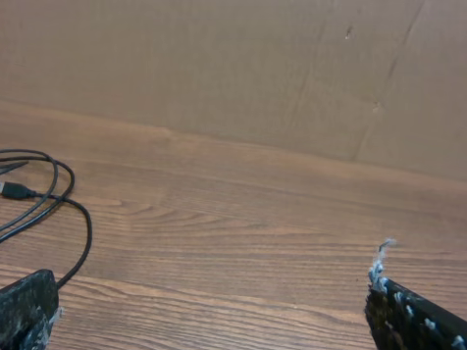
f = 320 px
The along-axis distance from the fingertips to the small connector seen at <12, 190> works out to 247 mm.
The left/right displacement of the small connector seen at <12, 190> relative to the tool tip is 234 mm to the left.
